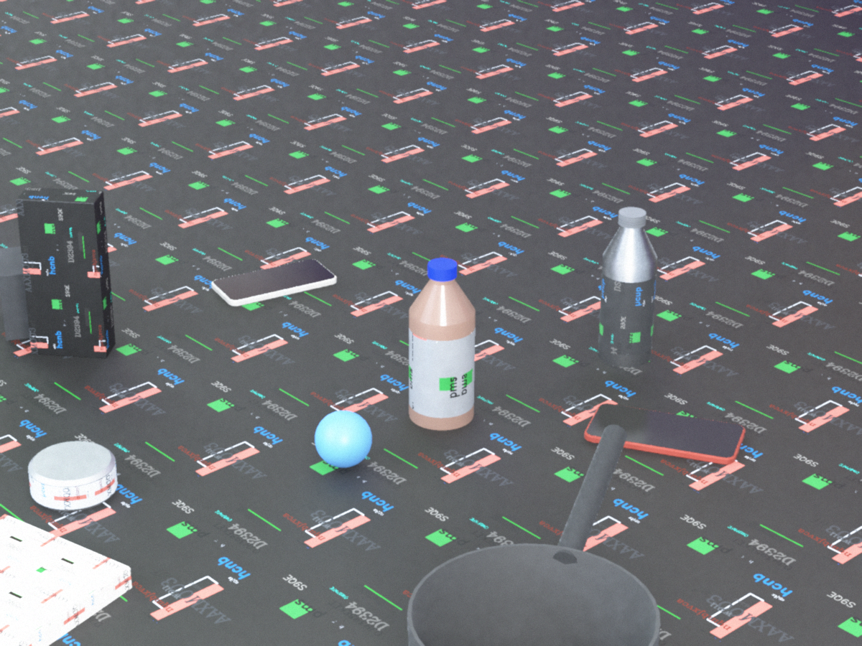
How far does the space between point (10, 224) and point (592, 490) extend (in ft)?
3.685

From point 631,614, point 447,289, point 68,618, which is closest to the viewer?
point 631,614

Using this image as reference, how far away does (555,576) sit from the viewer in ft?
5.184

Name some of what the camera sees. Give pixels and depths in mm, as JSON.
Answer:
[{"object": "can", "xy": [72, 476], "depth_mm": 1824}, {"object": "bottle", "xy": [628, 293], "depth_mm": 2068}]

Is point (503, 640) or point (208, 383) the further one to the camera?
point (208, 383)

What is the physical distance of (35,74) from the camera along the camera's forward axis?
3.009 meters

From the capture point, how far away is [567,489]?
187.3cm

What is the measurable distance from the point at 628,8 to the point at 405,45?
45.0 centimetres

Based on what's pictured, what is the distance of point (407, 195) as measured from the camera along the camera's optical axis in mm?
2559

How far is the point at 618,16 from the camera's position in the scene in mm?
3300

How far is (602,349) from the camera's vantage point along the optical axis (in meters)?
2.117

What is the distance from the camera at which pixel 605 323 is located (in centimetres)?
209.8

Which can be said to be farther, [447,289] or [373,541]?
[447,289]

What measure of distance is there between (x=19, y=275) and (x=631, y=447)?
0.724 m

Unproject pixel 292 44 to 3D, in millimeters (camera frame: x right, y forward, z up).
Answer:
(-233, 3154, 469)

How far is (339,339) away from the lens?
2168 mm

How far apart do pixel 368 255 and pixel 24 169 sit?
574 millimetres

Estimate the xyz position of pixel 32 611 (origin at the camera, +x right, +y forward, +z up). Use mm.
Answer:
(-349, 1642, -253)
